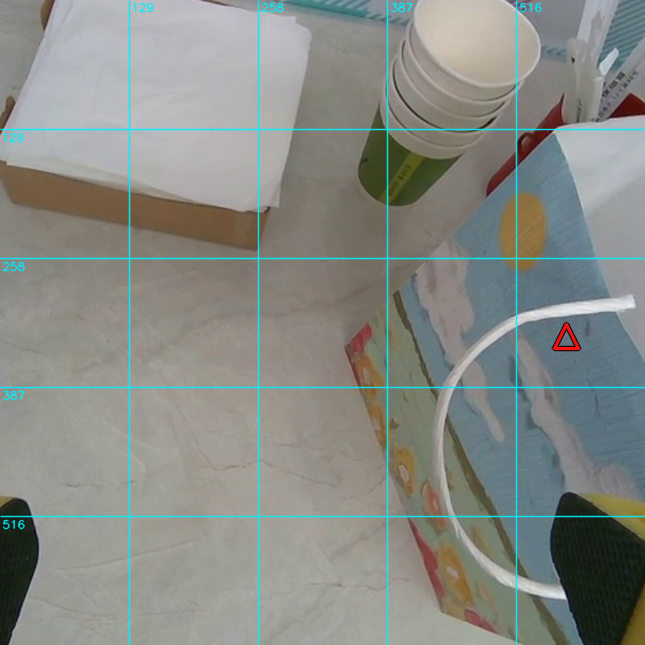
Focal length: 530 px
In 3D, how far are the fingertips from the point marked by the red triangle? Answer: About 142 millimeters
